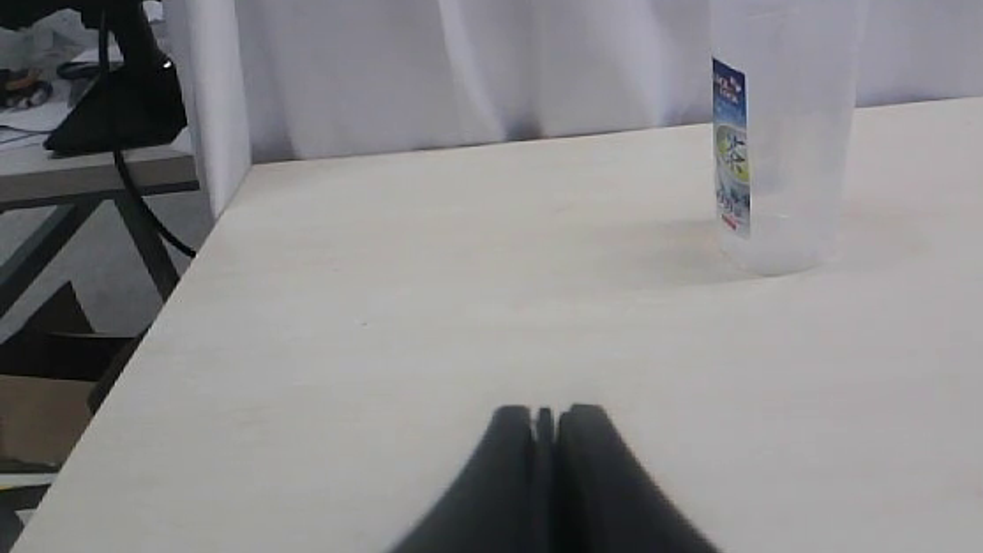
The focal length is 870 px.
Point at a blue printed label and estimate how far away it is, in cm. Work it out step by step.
Location: (731, 149)
Endpoints: (728, 65), (734, 231)
Size in pixels = √((734 - 728)² + (231 - 65)²) = 166 px
Physical size ≈ 9.5 cm
Distance from the camera = focal length · physical size / size in pixels = 870 · 9.5 / 166 = 49.8 cm
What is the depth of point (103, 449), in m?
0.427
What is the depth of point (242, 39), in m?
0.637
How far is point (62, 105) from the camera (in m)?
0.884
